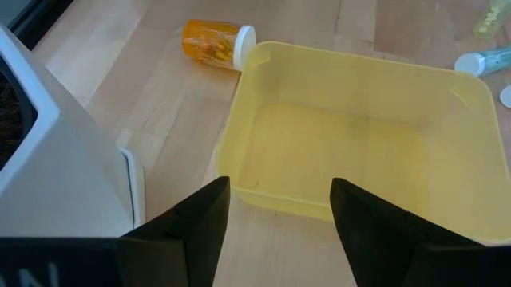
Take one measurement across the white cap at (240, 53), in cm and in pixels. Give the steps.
Actual size: about 4.3 cm
Endpoints: (235, 68), (251, 26)
Size in pixels = sqrt((251 - 235)^2 + (68 - 26)^2) = 45 px
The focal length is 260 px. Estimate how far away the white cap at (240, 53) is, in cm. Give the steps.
Distance = focal length * actual size / size in pixels = 260 * 4.3 / 45 = 24.8 cm
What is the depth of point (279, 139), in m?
0.25
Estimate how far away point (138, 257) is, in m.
0.04
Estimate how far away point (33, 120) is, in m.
0.10
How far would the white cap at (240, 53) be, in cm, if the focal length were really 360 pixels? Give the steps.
Distance = focal length * actual size / size in pixels = 360 * 4.3 / 45 = 34.4 cm
